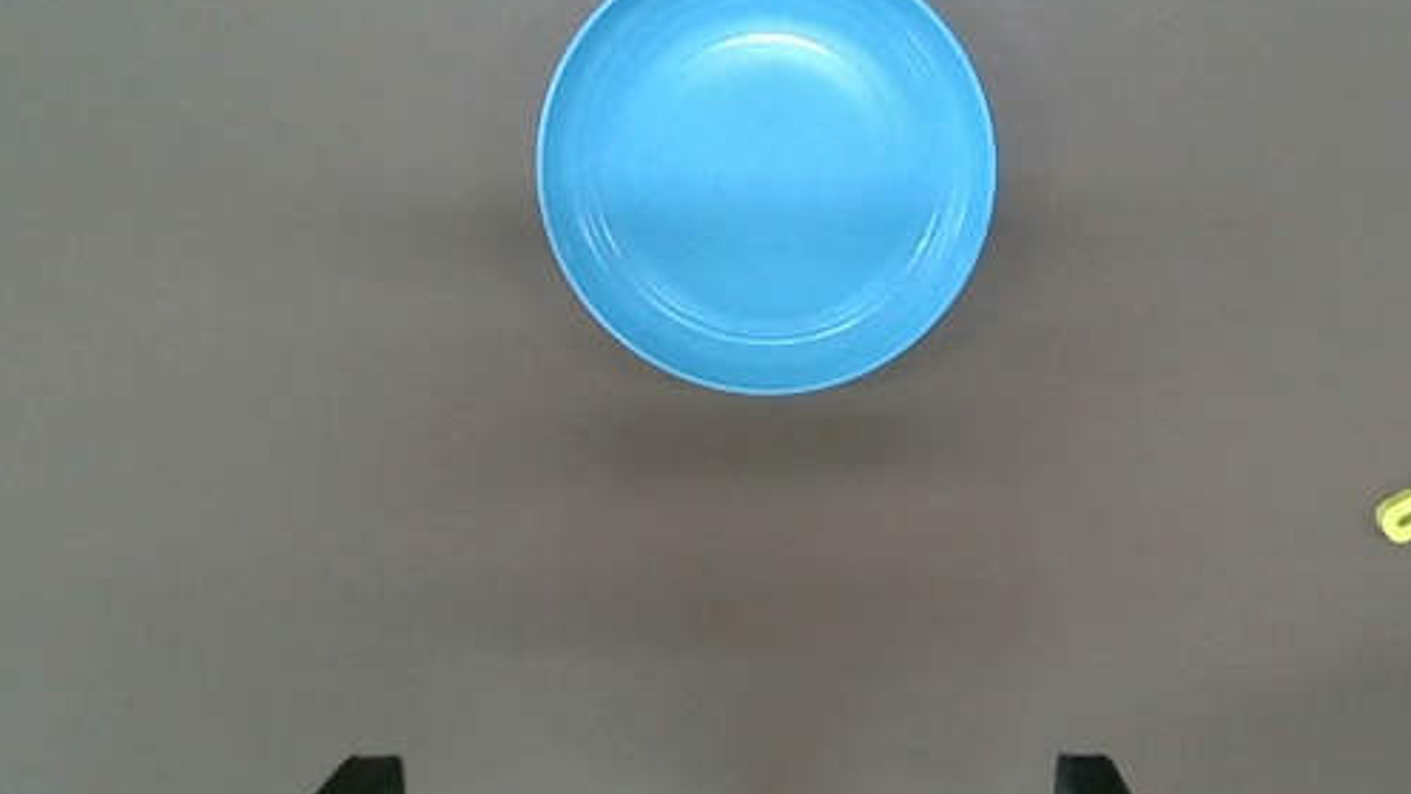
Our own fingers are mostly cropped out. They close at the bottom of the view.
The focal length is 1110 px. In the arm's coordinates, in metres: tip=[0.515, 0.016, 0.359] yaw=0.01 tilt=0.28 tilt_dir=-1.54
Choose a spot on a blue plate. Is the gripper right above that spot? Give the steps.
Blue plate: at (766, 166)
Spot straight below the gripper: (774, 218)
Gap right in the image ≈ -0.003 m
Gap up in the image ≈ 0.024 m
Image right, in the arm's axes = (cos(yaw), sin(yaw)) = (cos(0.01), sin(0.01)) = (1.000, 0.010)
Image up, in the arm's axes = (-sin(yaw), cos(yaw)) = (-0.010, 1.000)
Move = gap right × image right + gap up × image up = -0.003 × (1.000, 0.010) + 0.024 × (-0.010, 1.000) = (-0.003, 0.024) m
Goal = tip + move = (0.515, 0.016) + (-0.003, 0.024) = (0.512, 0.040) m
Length of the move = √((-0.003)² + 0.024²) = 0.024 m
Lined up (within 0.02 m)? 0.024 ≥ 0.02, so no
